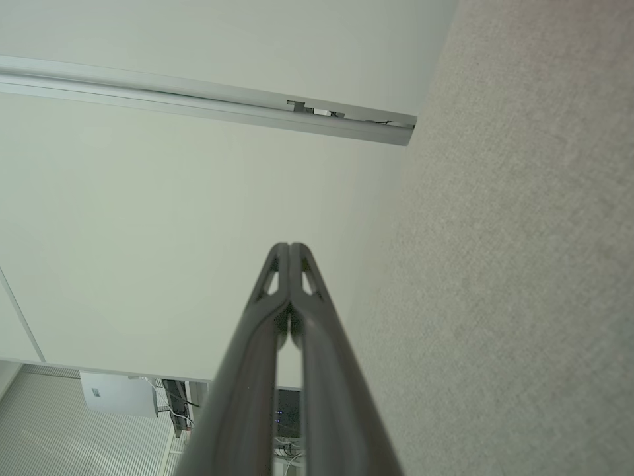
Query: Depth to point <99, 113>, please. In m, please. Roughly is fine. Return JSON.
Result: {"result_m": 0.60}
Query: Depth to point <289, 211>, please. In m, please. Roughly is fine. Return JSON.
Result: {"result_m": 0.76}
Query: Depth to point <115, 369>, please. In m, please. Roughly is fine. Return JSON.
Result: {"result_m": 1.13}
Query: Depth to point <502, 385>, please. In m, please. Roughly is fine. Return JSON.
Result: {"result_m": 0.18}
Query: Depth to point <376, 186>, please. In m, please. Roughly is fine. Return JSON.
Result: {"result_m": 0.74}
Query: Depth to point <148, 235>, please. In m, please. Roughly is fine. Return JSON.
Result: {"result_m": 0.78}
